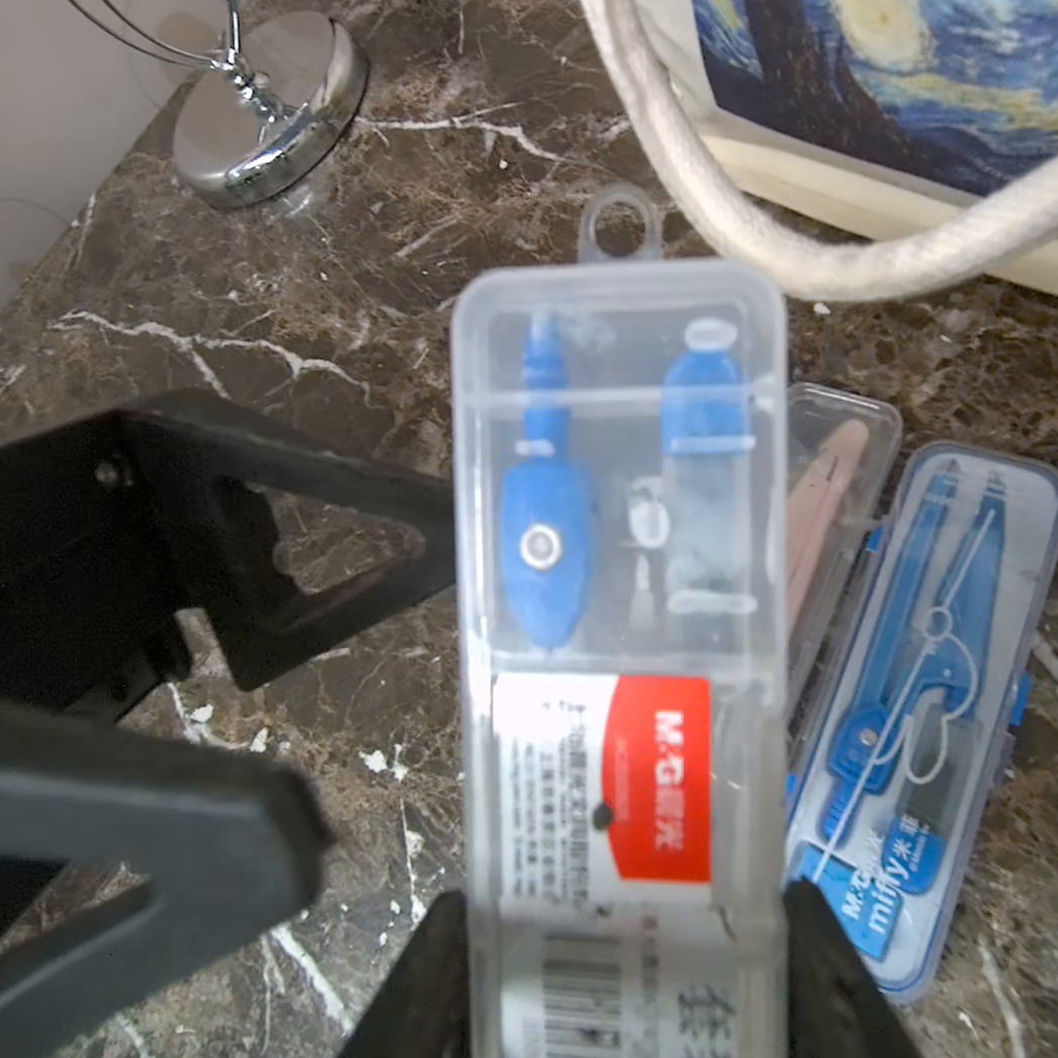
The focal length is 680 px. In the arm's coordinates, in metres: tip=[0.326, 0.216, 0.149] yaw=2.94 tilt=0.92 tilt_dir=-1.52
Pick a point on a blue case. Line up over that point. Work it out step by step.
Blue case: at (906, 746)
Going straight down, the gripper lands at: (628, 923)
Error right in the picture ≈ 0.048 m
Error up in the picture ≈ 0.038 m
Picture right, in the arm's axes = (cos(yaw), sin(yaw)) = (cos(2.94), sin(2.94)) = (-0.980, 0.200)
Picture up, in the arm's axes = (-sin(yaw), cos(yaw)) = (-0.200, -0.980)
Move = error right * picture right + error up * picture up = 0.048 * (-0.980, 0.200) + 0.038 * (-0.200, -0.980) = (-0.055, -0.028) m
Goal = tip + move = (0.326, 0.216) + (-0.055, -0.028) = (0.271, 0.188) m
Length of the move = sqrt((-0.055)^2 + (-0.028)^2) = 0.062 m
Lined up already (within 0.02 m)? 0.062 >= 0.02, so no
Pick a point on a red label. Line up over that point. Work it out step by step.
Red label: at (659, 791)
Going straight down, the gripper lands at: (628, 923)
Error right in the picture ≈ 0.010 m
Error up in the picture ≈ 0.015 m
Picture right, in the arm's axes = (cos(yaw), sin(yaw)) = (cos(2.94), sin(2.94)) = (-0.980, 0.200)
Picture up, in the arm's axes = (-sin(yaw), cos(yaw)) = (-0.200, -0.980)
Move = error right * picture right + error up * picture up = 0.010 * (-0.980, 0.200) + 0.015 * (-0.200, -0.980) = (-0.013, -0.013) m
Goal = tip + move = (0.326, 0.216) + (-0.013, -0.013) = (0.313, 0.203) m
Length of the move = sqrt((-0.013)^2 + (-0.013)^2) = 0.018 m
Lined up already (within 0.02 m)? 0.018 < 0.02, so yes
